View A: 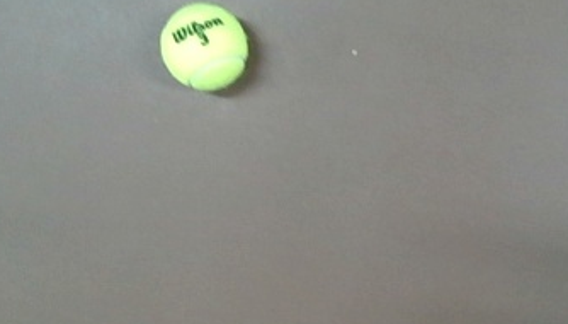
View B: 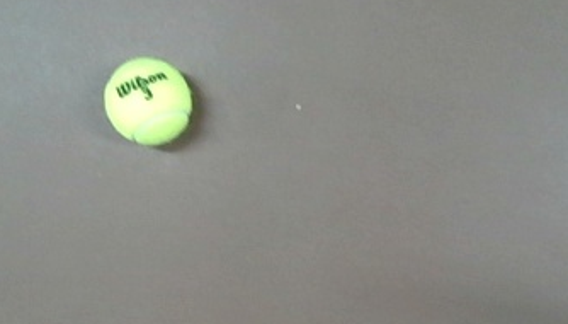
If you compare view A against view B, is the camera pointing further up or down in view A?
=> Down.
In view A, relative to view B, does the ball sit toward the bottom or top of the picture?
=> Top.
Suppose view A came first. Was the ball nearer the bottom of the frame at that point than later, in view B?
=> No.
